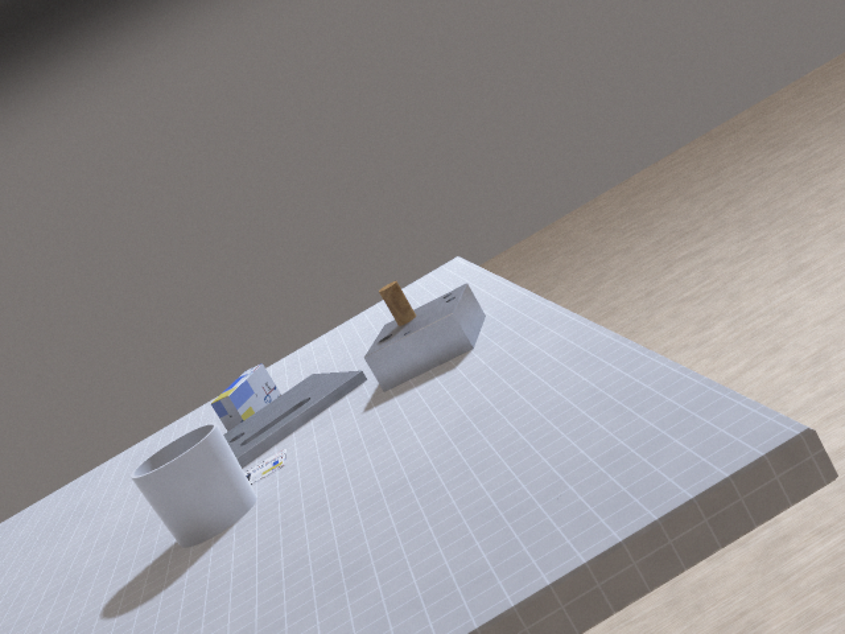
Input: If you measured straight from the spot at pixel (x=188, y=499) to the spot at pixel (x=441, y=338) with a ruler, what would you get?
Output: 26.6 cm
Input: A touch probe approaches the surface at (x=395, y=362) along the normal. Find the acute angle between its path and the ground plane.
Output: 0 degrees
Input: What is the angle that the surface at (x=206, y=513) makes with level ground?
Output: 87 degrees
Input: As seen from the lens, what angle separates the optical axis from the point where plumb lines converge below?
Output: 79 degrees
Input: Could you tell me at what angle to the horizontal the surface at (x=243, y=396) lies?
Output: 90 degrees
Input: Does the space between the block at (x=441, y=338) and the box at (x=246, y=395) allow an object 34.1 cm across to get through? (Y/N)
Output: N
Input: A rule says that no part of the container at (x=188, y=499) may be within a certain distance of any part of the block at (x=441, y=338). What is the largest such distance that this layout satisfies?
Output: 15.6 cm
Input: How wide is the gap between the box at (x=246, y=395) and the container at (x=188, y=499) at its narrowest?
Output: 23.6 cm
